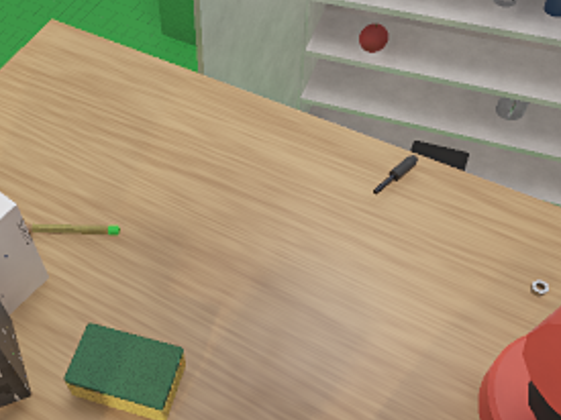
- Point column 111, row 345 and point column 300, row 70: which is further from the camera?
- Point column 300, row 70.
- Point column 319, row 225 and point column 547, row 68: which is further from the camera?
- Point column 547, row 68.
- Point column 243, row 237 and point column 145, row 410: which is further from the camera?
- Point column 243, row 237.
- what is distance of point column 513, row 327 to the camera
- 66.2cm.
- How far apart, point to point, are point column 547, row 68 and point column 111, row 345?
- 142.9cm.
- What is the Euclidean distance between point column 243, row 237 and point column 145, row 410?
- 21.3cm.
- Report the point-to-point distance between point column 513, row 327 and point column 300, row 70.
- 125.0cm.
